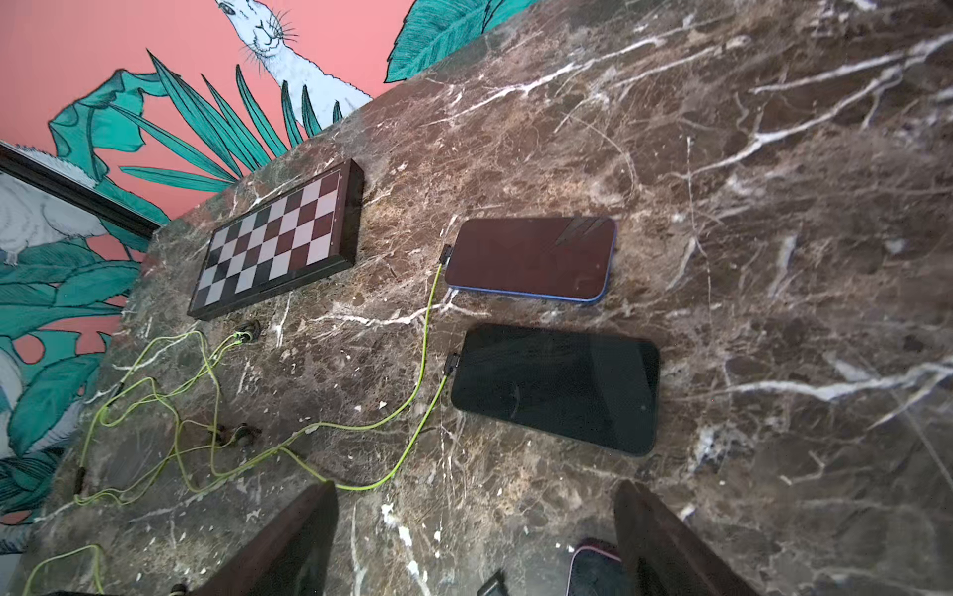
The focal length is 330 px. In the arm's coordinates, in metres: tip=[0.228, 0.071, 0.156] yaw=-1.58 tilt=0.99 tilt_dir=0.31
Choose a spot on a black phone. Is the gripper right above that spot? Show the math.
Black phone: pixel (567, 383)
Where the gripper would land: (574, 489)
Gap right in the picture ≈ 0.004 m
Gap up in the picture ≈ 0.063 m
Picture right, in the arm's axes = (cos(yaw), sin(yaw)) = (cos(-1.58), sin(-1.58)) = (-0.009, -1.000)
Picture up, in the arm's axes = (-sin(yaw), cos(yaw)) = (1.000, -0.009)
Move = gap right × picture right + gap up × picture up = 0.004 × (-0.009, -1.000) + 0.063 × (1.000, -0.009) = (0.063, -0.005) m
New position = tip + move = (0.228, 0.071) + (0.063, -0.005) = (0.291, 0.066) m
Length of the move = √(0.063² + (-0.005)²) = 0.063 m
Lined up (within 0.02 m)? 0.063 ≥ 0.02, so no
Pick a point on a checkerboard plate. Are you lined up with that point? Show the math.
Checkerboard plate: pixel (289, 243)
Where the gripper would land: (574, 489)
Gap right in the picture ≈ -0.312 m
Gap up in the picture ≈ 0.252 m
Picture right, in the arm's axes = (cos(yaw), sin(yaw)) = (cos(-1.58), sin(-1.58)) = (-0.009, -1.000)
Picture up, in the arm's axes = (-sin(yaw), cos(yaw)) = (1.000, -0.009)
Move = gap right × picture right + gap up × picture up = -0.312 × (-0.009, -1.000) + 0.252 × (1.000, -0.009) = (0.255, 0.310) m
New position = tip + move = (0.228, 0.071) + (0.255, 0.310) = (0.483, 0.381) m
Length of the move = √(0.255² + 0.310²) = 0.401 m
Lined up (within 0.02 m)? 0.401 ≥ 0.02, so no
